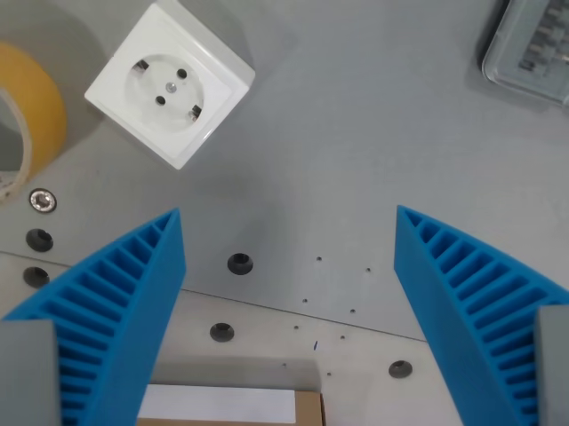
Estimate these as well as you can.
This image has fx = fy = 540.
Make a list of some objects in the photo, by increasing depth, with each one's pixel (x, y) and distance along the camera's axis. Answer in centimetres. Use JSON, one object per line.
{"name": "white power socket", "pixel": [172, 81], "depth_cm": 29.0}
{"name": "yellow tape roll", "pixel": [34, 99], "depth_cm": 29.4}
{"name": "clear plastic case", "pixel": [528, 52], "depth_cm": 29.9}
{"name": "cardboard box", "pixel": [162, 405], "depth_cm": 40.2}

